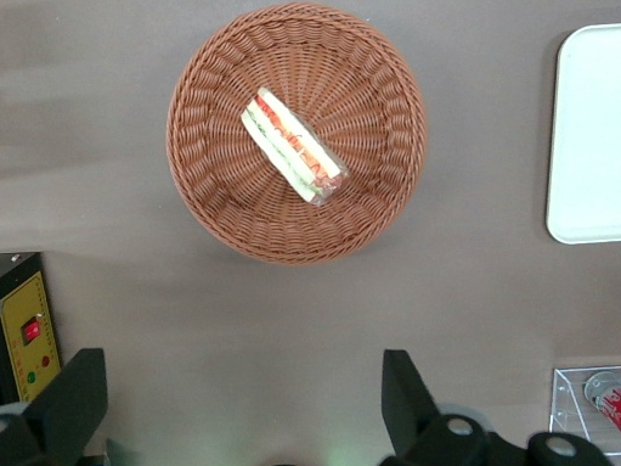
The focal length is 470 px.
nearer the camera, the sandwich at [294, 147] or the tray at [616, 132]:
The sandwich
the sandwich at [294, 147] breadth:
5.2 cm
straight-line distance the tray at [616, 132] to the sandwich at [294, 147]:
40.7 cm
